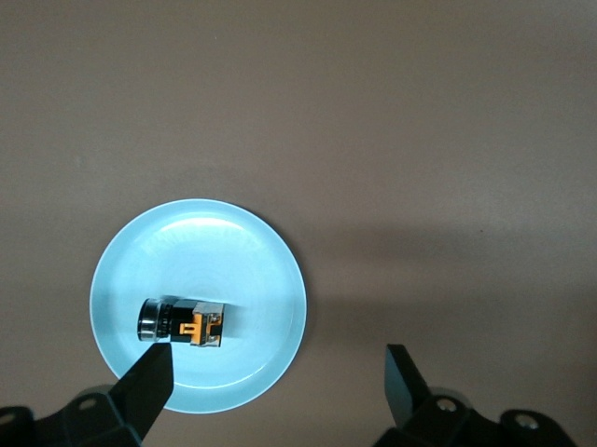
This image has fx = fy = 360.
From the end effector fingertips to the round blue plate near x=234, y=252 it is 17 centimeters.
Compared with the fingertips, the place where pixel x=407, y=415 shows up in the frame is lower.
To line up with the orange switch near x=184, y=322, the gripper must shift left.
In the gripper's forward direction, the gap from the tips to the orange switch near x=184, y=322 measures 12 centimeters.
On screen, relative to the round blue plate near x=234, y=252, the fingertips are lower.
